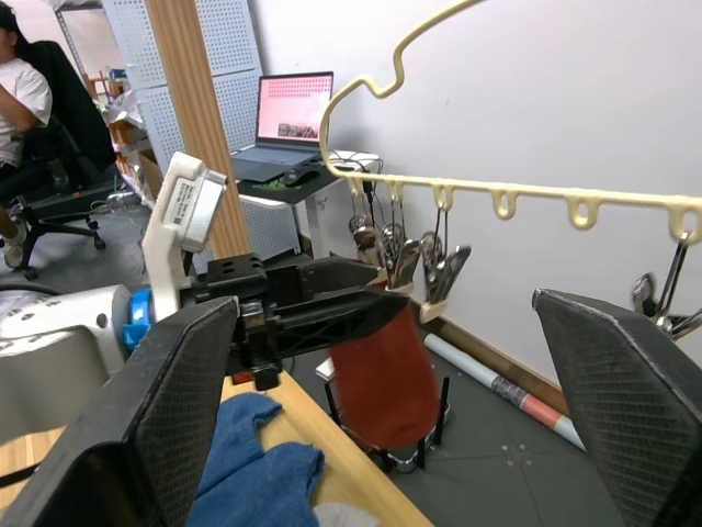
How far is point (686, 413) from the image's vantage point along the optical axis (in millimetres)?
60

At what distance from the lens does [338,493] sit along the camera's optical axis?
0.339m

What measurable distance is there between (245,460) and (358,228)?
0.238 meters

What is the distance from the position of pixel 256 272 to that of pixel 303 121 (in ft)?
4.045

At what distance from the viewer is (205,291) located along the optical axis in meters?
0.206

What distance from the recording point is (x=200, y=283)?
210 mm

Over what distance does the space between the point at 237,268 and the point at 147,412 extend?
162mm

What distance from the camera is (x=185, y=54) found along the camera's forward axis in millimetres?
434

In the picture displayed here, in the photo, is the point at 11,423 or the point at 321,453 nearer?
the point at 11,423

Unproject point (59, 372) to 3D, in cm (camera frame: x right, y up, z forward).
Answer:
(-12.8, -4.9, 18.6)

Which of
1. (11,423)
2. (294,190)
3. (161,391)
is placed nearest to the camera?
(161,391)

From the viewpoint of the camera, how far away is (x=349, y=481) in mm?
349

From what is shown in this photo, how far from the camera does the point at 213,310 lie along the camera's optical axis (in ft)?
0.302

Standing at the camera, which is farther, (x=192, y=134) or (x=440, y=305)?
(x=192, y=134)

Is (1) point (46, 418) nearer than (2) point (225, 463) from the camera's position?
Yes

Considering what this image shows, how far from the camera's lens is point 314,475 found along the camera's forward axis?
350 millimetres

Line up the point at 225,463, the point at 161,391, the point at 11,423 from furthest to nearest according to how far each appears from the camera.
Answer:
the point at 225,463, the point at 11,423, the point at 161,391

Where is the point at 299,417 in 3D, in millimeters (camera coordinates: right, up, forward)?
(-50, -148, 406)

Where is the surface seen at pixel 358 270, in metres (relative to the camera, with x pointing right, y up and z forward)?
(0.003, -0.005, 0.239)

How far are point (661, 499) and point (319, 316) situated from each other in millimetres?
149

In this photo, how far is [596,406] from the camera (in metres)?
0.081

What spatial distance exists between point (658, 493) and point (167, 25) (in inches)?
19.59

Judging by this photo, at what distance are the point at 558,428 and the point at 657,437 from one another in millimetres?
1217
